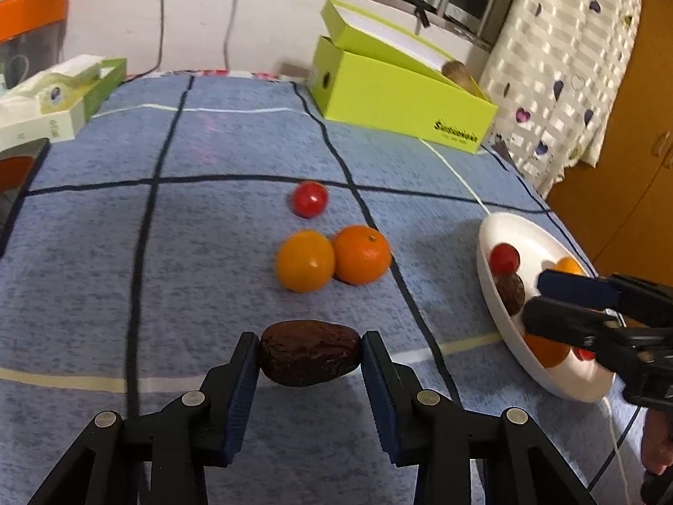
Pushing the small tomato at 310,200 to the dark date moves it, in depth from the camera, closer
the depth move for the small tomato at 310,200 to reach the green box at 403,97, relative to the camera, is farther
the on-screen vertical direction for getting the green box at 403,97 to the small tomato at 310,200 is down
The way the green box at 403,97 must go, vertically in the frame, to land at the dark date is down.
